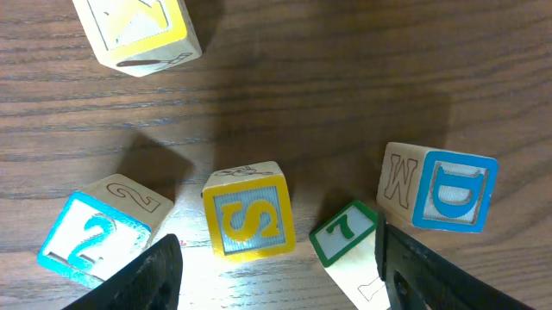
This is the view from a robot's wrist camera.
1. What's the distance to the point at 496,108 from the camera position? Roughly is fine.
14 cm
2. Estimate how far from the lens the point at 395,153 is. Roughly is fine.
12 cm
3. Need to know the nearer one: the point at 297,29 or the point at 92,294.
the point at 92,294
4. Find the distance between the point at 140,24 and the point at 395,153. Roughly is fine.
11 cm
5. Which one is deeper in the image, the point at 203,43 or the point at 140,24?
the point at 203,43
